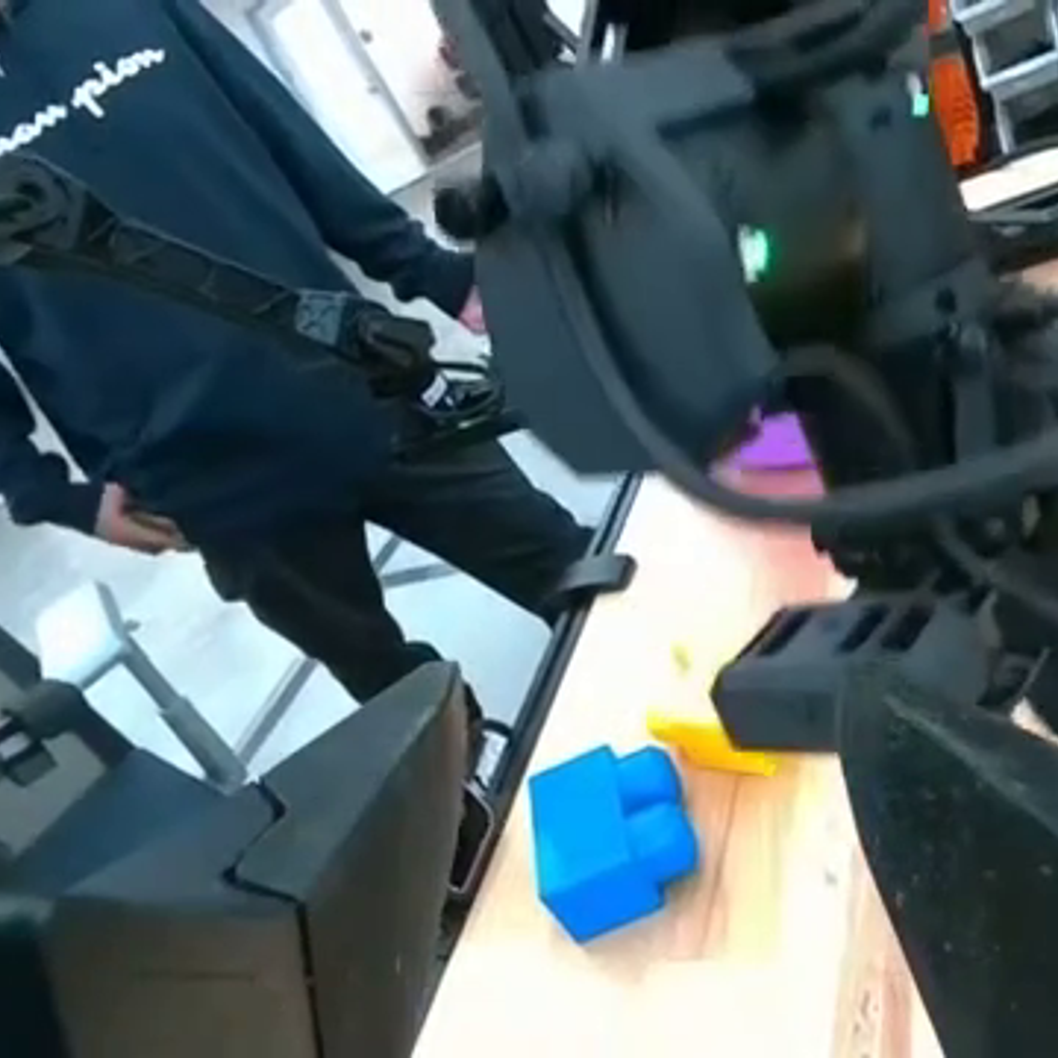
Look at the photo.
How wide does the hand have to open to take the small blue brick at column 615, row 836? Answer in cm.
Something like 6.0 cm.

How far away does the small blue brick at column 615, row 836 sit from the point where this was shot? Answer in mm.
I'd say 352 mm.

